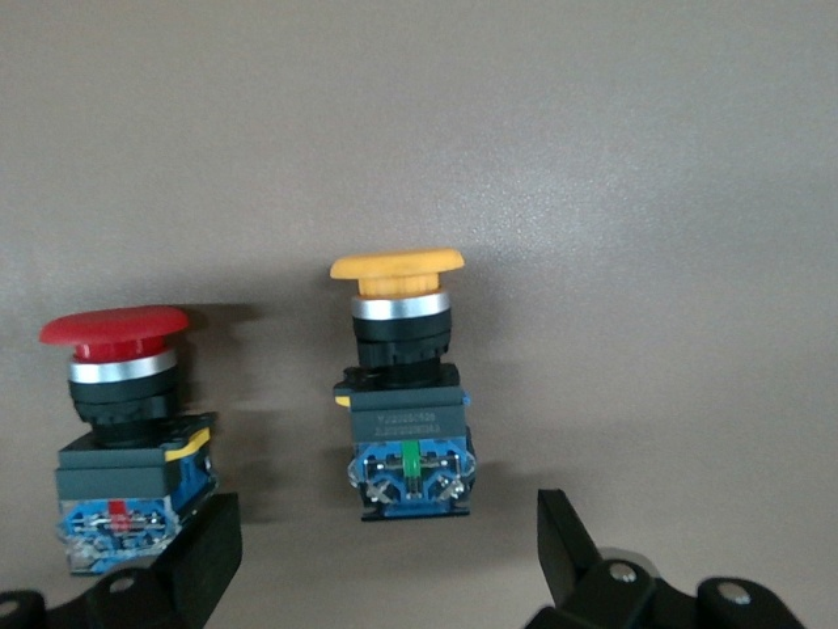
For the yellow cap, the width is 0.5 inches.
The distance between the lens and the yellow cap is 5.5 inches.
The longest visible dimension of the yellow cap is 1.3 inches.
